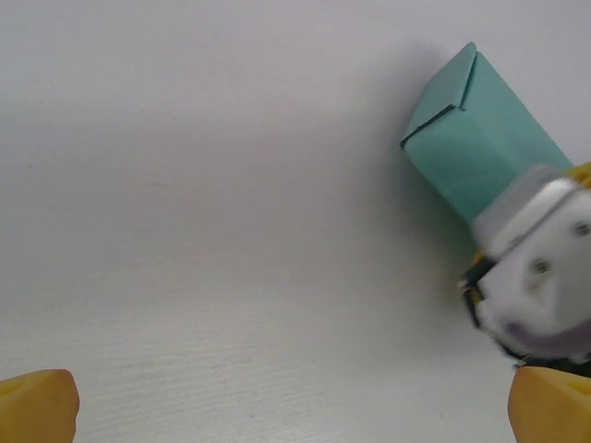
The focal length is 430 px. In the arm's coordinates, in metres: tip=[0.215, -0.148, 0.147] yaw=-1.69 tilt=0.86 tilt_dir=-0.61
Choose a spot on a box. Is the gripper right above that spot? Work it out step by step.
Box: at (483, 137)
Spot straight below the gripper: (155, 369)
Offset right in the image: about 0.158 m
Offset up in the image: about 0.126 m
Image right, in the arm's axes = (cos(yaw), sin(yaw)) = (cos(-1.69), sin(-1.69)) = (-0.119, -0.993)
Image up, in the arm's axes = (-sin(yaw), cos(yaw)) = (0.993, -0.119)
Move = offset right * image right + offset up * image up = 0.158 * (-0.119, -0.993) + 0.126 * (0.993, -0.119) = (0.106, -0.172) m
Target = tip + move = (0.215, -0.148) + (0.106, -0.172) = (0.321, -0.320) m
Length of the move = sqrt(0.106^2 + (-0.172)^2) = 0.202 m
Lined up (within 0.02 m)? 0.202 >= 0.02, so no
